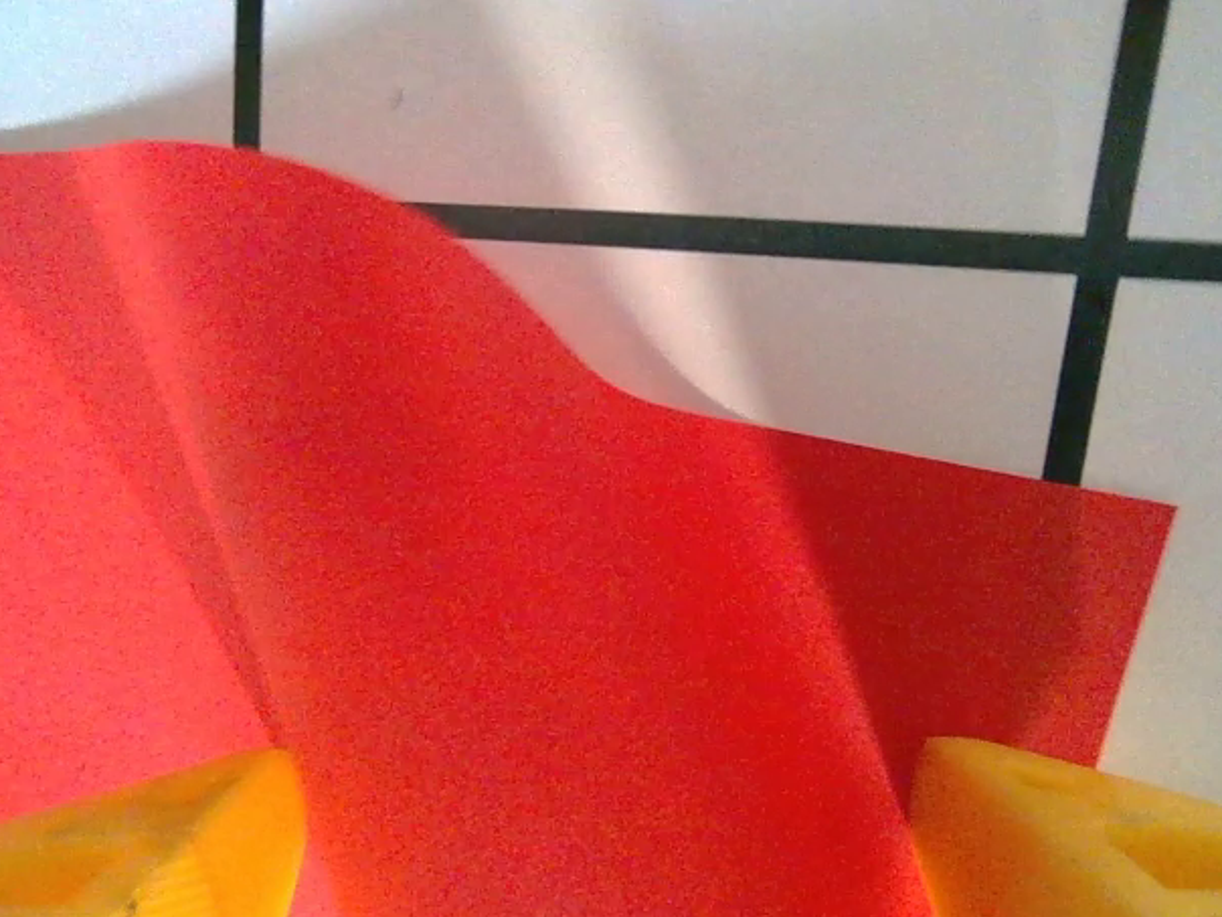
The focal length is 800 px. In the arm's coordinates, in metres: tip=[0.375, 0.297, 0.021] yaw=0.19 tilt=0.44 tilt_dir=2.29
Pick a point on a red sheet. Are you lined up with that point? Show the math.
Red sheet: pixel (607, 660)
Going straight down, the gripper lands at: (615, 763)
Offset right in the image ≈ 0.000 m
Offset up in the image ≈ 0.013 m
Image right, in the arm's axes = (cos(yaw), sin(yaw)) = (cos(0.19), sin(0.19)) = (0.982, 0.189)
Image up, in the arm's axes = (-sin(yaw), cos(yaw)) = (-0.189, 0.982)
Move = offset right · image right + offset up · image up = 0.000 · (0.982, 0.189) + 0.013 · (-0.189, 0.982) = (-0.002, 0.013) m
New position = tip + move = (0.375, 0.297) + (-0.002, 0.013) = (0.373, 0.310) m
Distance to move = √((-0.002)² + 0.013²) = 0.013 m
Lined up (within 0.02 m)? 0.013 < 0.02, so yes
